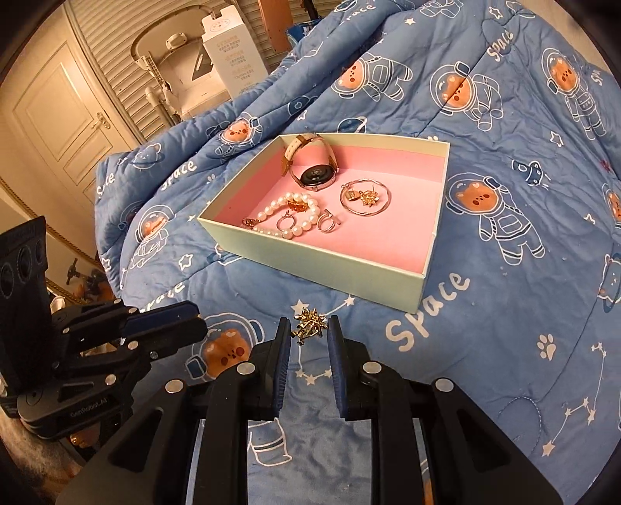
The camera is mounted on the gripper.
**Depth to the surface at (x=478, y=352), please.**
approximately 0.119 m

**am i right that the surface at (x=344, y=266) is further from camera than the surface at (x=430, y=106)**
no

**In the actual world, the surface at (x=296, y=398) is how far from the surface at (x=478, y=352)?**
approximately 0.124 m

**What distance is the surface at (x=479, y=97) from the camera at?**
approximately 0.189 m

